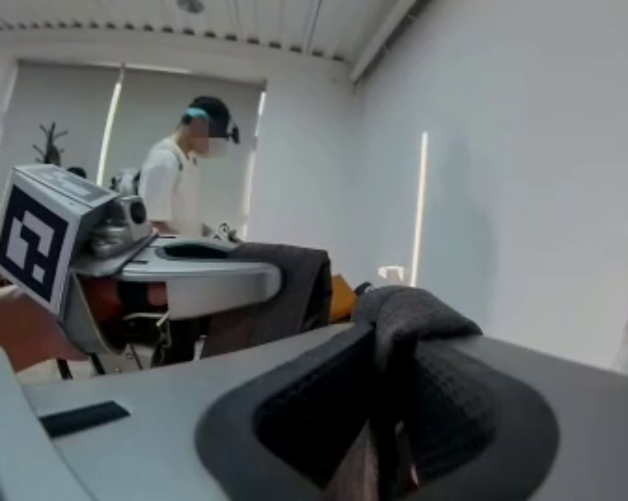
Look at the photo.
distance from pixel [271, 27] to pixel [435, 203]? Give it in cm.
Around 228.5 cm, point to point.
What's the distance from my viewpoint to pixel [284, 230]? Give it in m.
Looks like 2.825 m.
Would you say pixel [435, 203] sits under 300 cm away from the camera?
Yes
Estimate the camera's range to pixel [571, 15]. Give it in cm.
41.0 cm or so.
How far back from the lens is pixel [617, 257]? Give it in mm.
The camera is 426 mm from pixel [617, 257].
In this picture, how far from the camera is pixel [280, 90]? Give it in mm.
Pixel [280, 90] sits about 2633 mm away.
